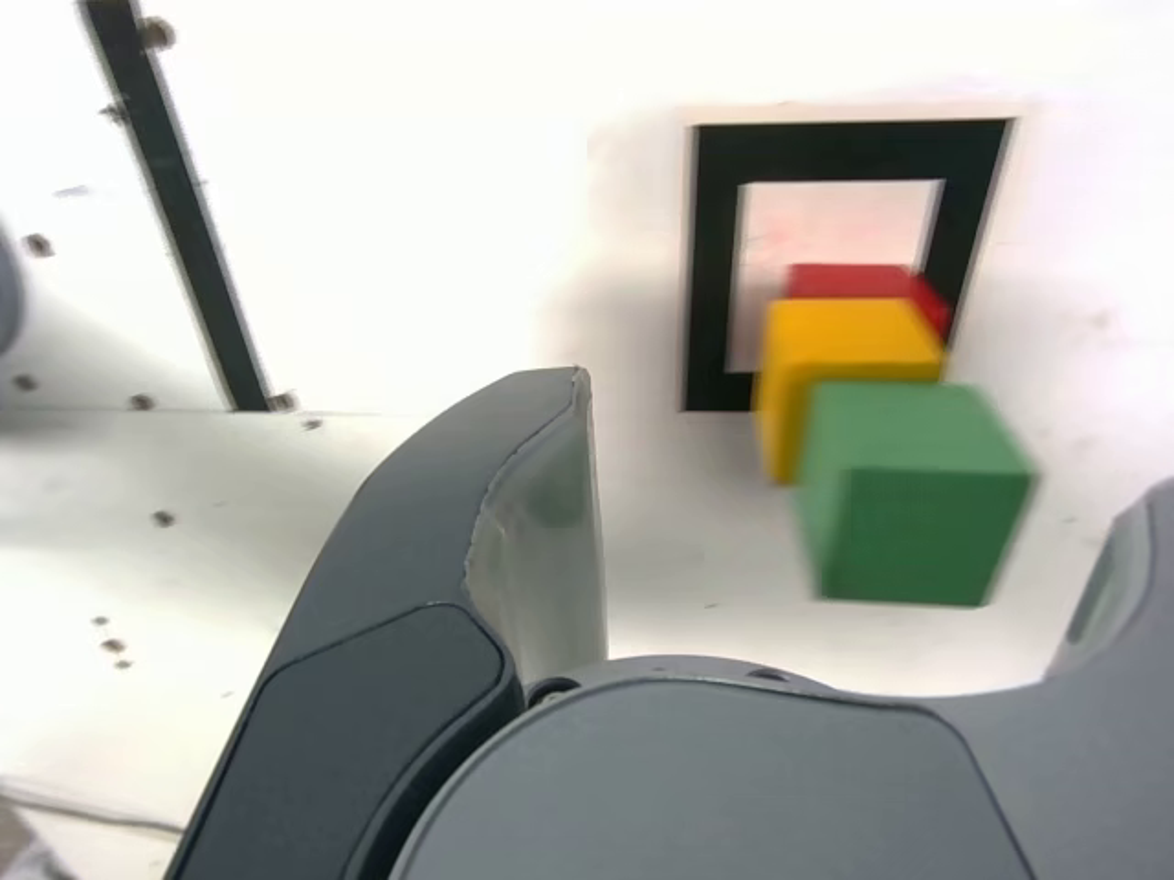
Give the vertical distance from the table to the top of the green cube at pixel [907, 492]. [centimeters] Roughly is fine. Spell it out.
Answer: twelve centimetres
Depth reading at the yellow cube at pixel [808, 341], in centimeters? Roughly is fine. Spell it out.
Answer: nineteen centimetres
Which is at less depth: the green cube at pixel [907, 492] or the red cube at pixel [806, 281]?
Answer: the green cube
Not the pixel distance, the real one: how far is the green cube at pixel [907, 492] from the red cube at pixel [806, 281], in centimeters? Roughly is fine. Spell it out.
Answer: eleven centimetres
